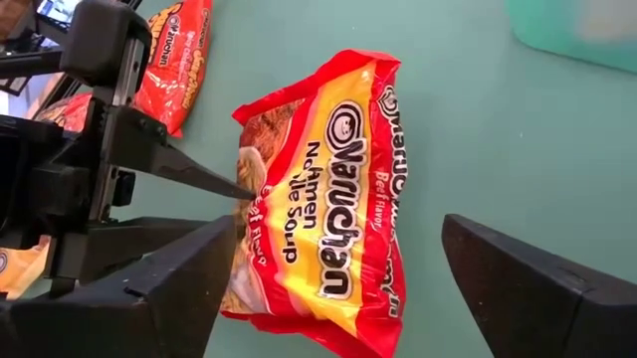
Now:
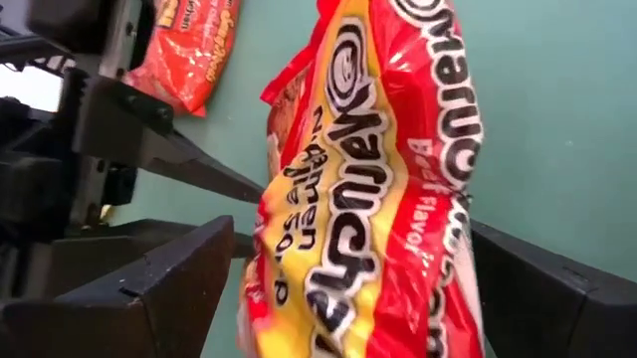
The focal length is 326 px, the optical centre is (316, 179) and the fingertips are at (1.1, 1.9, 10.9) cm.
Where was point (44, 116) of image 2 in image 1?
[72, 135]
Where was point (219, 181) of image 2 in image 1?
[211, 183]
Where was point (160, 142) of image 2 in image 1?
[166, 154]
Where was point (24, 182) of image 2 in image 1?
[68, 186]
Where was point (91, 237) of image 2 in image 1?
[114, 226]
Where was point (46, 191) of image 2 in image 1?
[79, 193]
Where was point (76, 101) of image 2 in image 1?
[96, 124]
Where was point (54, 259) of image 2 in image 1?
[89, 243]
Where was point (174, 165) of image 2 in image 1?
[177, 171]
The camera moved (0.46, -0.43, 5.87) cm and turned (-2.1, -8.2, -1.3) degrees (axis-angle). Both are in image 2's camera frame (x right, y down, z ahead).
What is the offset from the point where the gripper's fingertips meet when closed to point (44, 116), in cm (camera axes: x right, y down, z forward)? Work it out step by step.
Same point in image 1: (72, 135)
Lens distortion: small
With the camera's turn undone = (72, 135) rotated by (2.1, 8.2, 1.3) degrees = (138, 123)
Shift in x = 138 - 44 = 94 px
Pixels from centre = 138 - 316 = -178 px
Depth = (focal length * move right - pixels from centre * move ahead) / shift = (326 * 0.46 - (-178) * 5.87) / 94 = (149.96 - (-1044.86)) / 94 = 1194.82 / 94 = 12.7 cm
Right of the camera ≈ -10.8 cm
Down from the camera ≈ -2.5 cm
From the fingertips = (right, down, depth) - fingertips = (-10.8, -2.5, 12.7) - (1.1, 1.9, 10.9) = (-11.9, -4.4, 1.8) cm
Between the fingers? no
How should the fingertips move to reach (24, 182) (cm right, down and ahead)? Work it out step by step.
Same point in image 1: (68, 186)
Lens distortion: small
With the camera's turn undone = (68, 186) rotated by (2.1, 8.2, 1.3) degrees = (135, 169)
Shift in x = 135 - 24 = 111 px
Pixels from centre = 135 - 316 = -181 px
Depth = (focal length * move right - pixels from centre * move ahead) / shift = (326 * 0.46 - (-181) * 5.87) / 111 = (149.96 - (-1062.47)) / 111 = 1212.43 / 111 = 10.9 cm
Right of the camera = (x - centre x) * depth / focal length = (24 - 316) * 10.9 / 326 = -9.8 cm
Down from the camera = (y - centre y) * depth / focal length = (182 - 179) * 10.9 / 326 = 0.1 cm
From the fingertips = (right, down, depth) - fingertips = (-9.8, 0.1, 10.9) - (1.1, 1.9, 10.9) = (-10.9, -1.8, 0.0) cm
Between the fingers? no
